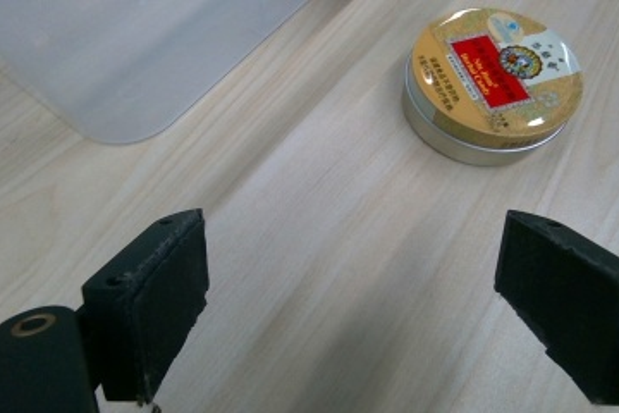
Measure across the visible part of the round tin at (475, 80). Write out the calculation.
True size ≈ 6.7 cm
Endpoints: (413, 49), (565, 125)
Apparent size = √((565 - 413)² + (125 - 49)²) = 170 px
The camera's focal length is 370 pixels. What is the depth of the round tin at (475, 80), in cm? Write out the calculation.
Distance from the camera = focal length × true size / apparent size = 370 × 6.7 / 170 = 14.6 cm
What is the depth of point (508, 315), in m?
0.137
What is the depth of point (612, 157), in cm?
16.5
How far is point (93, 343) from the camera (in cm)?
6.3
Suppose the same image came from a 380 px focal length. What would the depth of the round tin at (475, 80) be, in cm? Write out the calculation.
Distance from the camera = focal length × true size / apparent size = 380 × 6.7 / 170 = 15.0 cm
